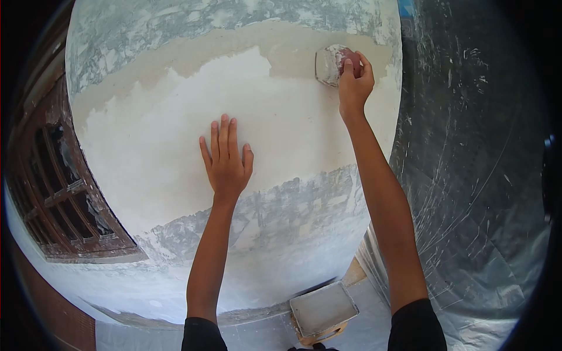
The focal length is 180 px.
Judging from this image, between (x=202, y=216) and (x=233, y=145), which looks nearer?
(x=233, y=145)

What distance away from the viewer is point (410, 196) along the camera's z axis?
61.2cm

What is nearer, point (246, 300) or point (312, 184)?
point (312, 184)

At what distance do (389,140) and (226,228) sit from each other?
548 mm

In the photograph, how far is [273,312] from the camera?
112.0cm

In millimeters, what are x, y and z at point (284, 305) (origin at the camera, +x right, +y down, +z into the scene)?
(30, 912, 1075)

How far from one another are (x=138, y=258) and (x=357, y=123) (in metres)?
0.773

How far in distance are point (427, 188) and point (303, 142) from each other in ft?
1.705

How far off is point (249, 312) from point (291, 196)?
1033mm

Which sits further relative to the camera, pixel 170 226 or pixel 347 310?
pixel 347 310

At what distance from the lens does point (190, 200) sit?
39.2 centimetres

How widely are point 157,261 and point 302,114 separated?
2.136 ft

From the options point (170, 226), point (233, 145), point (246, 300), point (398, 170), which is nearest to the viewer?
point (233, 145)

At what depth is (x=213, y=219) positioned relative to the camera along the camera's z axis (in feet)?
1.184

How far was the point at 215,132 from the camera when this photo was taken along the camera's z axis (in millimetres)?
326

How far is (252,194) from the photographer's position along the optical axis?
0.452m

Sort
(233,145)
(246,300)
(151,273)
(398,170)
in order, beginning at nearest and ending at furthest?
1. (233,145)
2. (151,273)
3. (398,170)
4. (246,300)

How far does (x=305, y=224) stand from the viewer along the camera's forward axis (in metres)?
0.578

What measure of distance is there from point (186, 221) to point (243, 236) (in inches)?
7.08

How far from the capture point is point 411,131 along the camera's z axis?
491 mm

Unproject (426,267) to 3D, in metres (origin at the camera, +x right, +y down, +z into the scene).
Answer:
(0.699, 0.423, 0.569)

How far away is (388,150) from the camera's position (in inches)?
20.82

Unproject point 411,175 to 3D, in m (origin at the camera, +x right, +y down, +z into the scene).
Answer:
(0.519, -0.018, 0.578)
